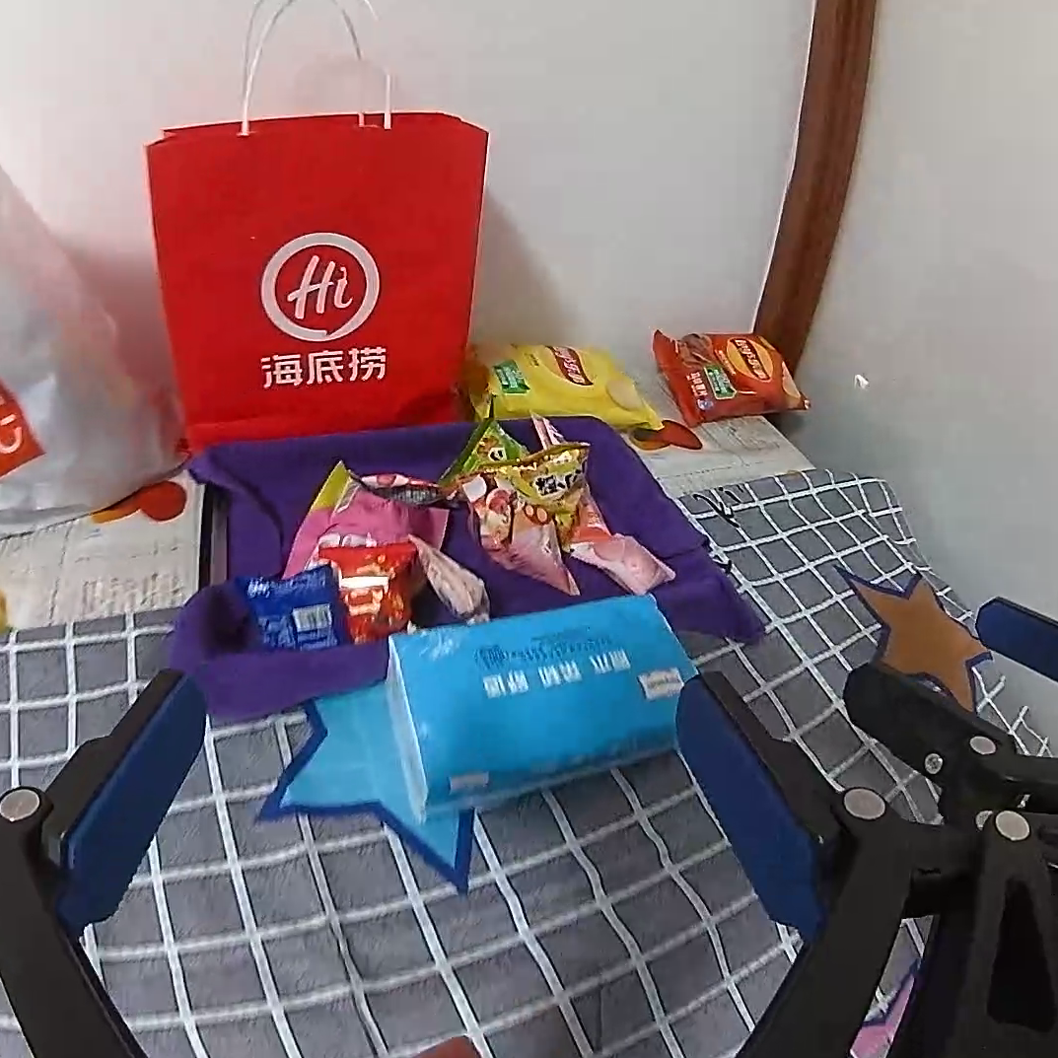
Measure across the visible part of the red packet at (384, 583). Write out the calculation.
Actual size ≈ 4.7 cm
Opposite edges: (342, 598), (420, 571)
Apparent size = sqrt((420 - 342)^2 + (598 - 571)^2) = 83 px
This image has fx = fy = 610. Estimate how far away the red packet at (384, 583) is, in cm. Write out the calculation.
Depth = focal length * actual size / apparent size = 610 * 4.7 / 83 = 34.5 cm
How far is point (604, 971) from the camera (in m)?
0.21
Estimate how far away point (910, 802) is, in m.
0.27
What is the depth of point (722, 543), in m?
0.45
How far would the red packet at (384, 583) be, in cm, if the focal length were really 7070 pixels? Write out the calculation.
Depth = focal length * actual size / apparent size = 7070 * 4.7 / 83 = 400.3 cm
